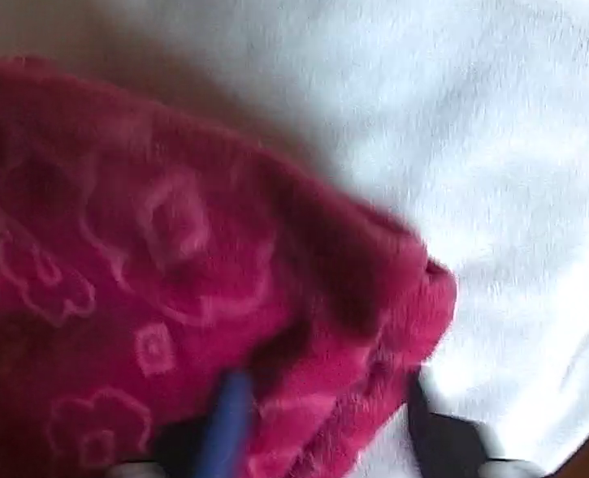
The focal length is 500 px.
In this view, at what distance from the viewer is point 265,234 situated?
127mm

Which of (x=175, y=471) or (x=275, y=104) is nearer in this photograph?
(x=175, y=471)

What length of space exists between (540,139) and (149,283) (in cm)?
12.4

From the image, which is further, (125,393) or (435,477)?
(125,393)

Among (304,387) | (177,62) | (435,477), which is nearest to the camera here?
(435,477)

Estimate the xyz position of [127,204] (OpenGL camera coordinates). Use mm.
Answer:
(-45, 9, -129)

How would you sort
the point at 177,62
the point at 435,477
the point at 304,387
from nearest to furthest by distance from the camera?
the point at 435,477, the point at 304,387, the point at 177,62

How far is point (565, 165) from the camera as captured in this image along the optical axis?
0.465ft

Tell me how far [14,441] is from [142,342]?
5.8 cm

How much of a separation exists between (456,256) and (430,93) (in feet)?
0.164

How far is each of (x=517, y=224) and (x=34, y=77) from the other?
150mm

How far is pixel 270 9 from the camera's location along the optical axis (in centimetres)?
15.5

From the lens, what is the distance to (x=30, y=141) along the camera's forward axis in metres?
0.132

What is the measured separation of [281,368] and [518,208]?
0.087m

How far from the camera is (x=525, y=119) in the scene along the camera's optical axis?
138 mm

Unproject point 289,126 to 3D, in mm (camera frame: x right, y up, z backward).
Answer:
(-2, 35, -153)

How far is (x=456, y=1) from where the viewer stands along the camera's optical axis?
13.9 cm

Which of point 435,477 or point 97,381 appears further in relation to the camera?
point 97,381

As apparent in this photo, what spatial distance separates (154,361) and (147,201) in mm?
45

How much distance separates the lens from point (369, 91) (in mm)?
147

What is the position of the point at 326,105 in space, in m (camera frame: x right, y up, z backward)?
(0.010, 0.041, -0.150)

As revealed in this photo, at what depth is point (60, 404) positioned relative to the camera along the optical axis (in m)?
0.135

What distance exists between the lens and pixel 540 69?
13.6 centimetres
